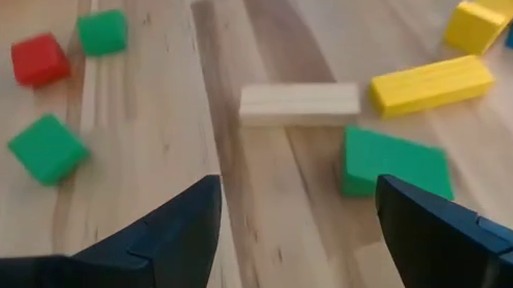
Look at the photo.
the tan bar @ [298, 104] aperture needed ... 3 centimeters.
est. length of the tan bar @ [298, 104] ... 7 centimeters.
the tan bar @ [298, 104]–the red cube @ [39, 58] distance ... 19 centimeters.
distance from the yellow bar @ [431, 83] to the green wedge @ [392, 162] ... 6 centimeters.
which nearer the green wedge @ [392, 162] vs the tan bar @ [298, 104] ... The green wedge.
